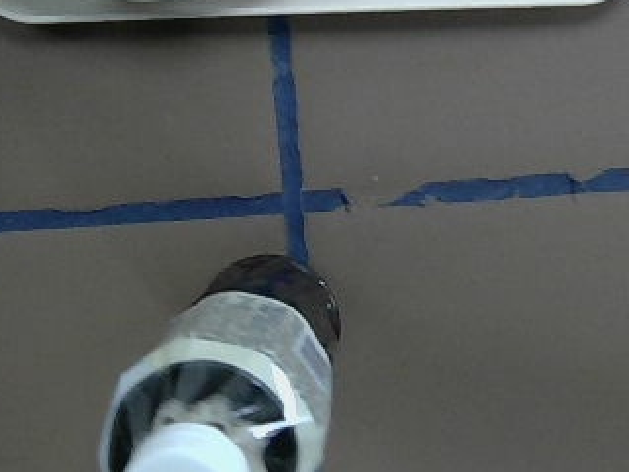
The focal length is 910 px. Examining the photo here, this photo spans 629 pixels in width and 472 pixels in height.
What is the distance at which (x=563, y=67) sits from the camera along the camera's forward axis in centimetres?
40.2

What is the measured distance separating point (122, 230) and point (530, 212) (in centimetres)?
18.6

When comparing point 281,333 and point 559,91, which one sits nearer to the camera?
point 281,333

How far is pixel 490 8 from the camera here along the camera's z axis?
40.0 cm

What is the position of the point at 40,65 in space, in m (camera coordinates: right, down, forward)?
(-0.127, -0.079, 0.411)

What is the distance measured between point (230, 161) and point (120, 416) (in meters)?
0.183

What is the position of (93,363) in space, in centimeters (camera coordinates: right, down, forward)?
(-10.4, 6.0, 42.6)

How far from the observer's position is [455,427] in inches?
16.63

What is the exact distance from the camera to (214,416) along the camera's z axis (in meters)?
0.236

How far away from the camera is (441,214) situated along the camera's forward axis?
412 millimetres

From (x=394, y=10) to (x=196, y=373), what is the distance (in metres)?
0.217

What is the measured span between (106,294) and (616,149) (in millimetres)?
241

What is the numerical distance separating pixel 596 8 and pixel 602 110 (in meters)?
0.045

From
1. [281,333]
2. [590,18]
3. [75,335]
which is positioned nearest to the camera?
[281,333]

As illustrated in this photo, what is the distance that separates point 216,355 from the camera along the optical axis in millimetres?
249

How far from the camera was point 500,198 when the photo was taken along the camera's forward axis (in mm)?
410

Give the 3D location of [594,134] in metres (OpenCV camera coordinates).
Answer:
(0.124, -0.045, 0.404)

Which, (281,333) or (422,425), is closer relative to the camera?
(281,333)

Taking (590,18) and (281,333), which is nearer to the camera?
(281,333)

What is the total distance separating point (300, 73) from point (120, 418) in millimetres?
205

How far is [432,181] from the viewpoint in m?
0.410

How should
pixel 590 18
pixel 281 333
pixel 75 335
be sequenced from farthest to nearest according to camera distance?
1. pixel 75 335
2. pixel 590 18
3. pixel 281 333

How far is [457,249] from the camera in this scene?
413 millimetres
